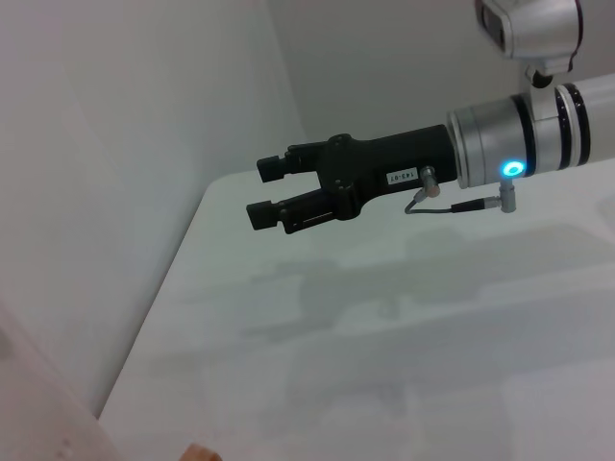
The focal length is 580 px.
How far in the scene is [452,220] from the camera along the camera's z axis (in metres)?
0.56

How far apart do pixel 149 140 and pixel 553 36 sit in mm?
419

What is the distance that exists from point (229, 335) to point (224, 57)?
0.47 meters

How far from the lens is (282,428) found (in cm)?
41.2

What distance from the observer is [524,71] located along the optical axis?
36.4 centimetres

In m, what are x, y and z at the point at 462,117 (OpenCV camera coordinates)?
(0.106, -0.076, 0.386)

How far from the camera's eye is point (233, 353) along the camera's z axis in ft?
1.59

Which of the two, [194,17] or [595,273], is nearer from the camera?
[595,273]

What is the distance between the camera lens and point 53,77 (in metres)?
0.48

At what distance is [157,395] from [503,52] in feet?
1.16

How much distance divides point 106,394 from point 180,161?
0.918 feet

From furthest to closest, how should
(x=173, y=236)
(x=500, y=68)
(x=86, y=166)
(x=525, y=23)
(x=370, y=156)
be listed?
(x=500, y=68), (x=173, y=236), (x=86, y=166), (x=370, y=156), (x=525, y=23)

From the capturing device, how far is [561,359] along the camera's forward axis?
40.0 centimetres

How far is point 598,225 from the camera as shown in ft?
1.63

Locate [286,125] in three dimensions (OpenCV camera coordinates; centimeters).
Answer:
(-2.7, -20.2, 108.7)

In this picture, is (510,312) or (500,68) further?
(500,68)

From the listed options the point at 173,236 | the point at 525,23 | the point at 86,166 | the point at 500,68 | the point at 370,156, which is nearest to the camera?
the point at 525,23

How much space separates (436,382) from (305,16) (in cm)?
81.1

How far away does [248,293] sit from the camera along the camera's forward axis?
0.54 meters

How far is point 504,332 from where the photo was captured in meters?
0.43

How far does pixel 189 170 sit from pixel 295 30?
48.8cm

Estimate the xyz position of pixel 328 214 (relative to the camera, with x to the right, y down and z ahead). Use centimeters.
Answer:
(1.7, -1.3, 38.2)

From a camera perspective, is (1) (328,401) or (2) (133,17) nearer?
(1) (328,401)
